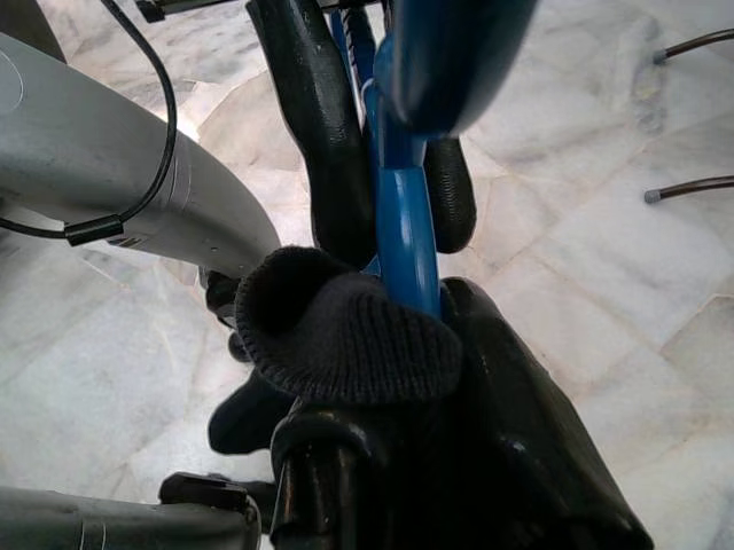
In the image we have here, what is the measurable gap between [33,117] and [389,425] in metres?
0.27

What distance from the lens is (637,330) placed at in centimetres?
83.2

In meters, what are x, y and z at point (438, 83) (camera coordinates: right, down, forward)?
(0.010, -0.025, 0.063)

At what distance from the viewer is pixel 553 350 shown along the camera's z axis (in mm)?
824

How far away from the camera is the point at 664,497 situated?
723mm

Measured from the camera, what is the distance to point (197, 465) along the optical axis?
76.8cm

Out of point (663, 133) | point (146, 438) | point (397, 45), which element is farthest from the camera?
point (663, 133)

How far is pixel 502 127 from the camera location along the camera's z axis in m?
1.03

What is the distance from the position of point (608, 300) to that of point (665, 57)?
66.1 centimetres

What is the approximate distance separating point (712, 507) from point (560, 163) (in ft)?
2.18

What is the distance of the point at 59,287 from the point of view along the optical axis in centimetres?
91.2

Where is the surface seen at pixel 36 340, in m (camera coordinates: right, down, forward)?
(-0.626, 0.138, 0.870)

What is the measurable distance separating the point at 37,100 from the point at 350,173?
9.05 inches

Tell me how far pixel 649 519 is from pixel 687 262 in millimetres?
470

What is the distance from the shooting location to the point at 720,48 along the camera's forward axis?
1.10 meters

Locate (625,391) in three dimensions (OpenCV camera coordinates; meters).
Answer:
(0.446, 0.212, 0.791)

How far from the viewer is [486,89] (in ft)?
0.23

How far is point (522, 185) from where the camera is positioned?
0.96 m

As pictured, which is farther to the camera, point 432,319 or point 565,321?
point 565,321

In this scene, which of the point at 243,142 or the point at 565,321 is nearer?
the point at 565,321

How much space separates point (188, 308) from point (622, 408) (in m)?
0.80

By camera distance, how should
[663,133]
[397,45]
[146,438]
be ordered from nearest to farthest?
[397,45]
[146,438]
[663,133]

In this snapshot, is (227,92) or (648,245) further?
(227,92)
